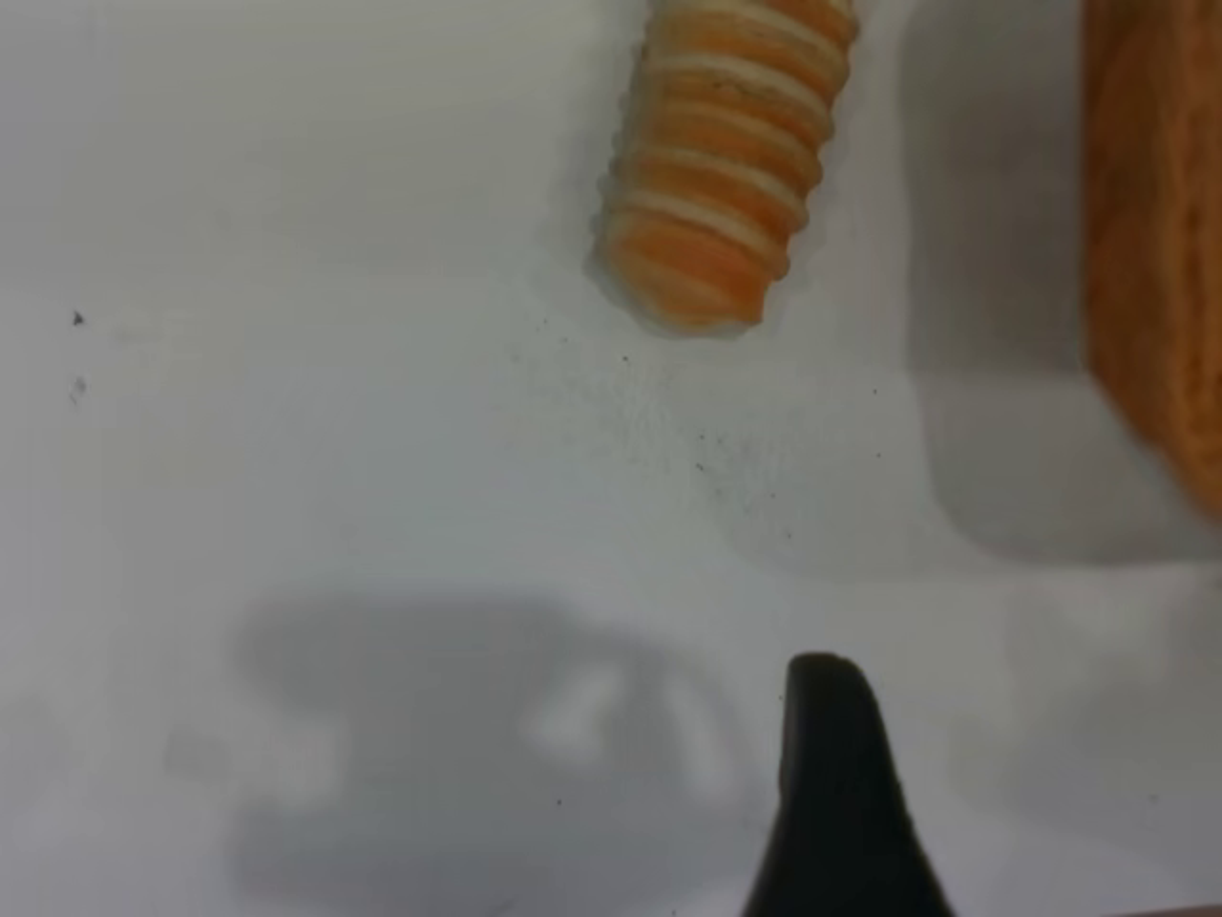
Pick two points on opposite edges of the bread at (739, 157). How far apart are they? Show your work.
True size ≈ 5.5 cm
Endpoints: (623, 129), (820, 178)
Size in the image = sqrt((820 - 623)^2 + (178 - 129)^2) = 203 px
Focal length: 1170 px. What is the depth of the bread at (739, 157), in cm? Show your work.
Depth = focal length * true size / size in the image = 1170 * 5.5 / 203 = 31.7 cm
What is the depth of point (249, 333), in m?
0.336
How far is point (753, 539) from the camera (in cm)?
34.7
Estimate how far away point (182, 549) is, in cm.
32.2
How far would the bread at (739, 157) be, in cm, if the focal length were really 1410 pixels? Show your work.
Depth = focal length * true size / size in the image = 1410 * 5.5 / 203 = 38.2 cm
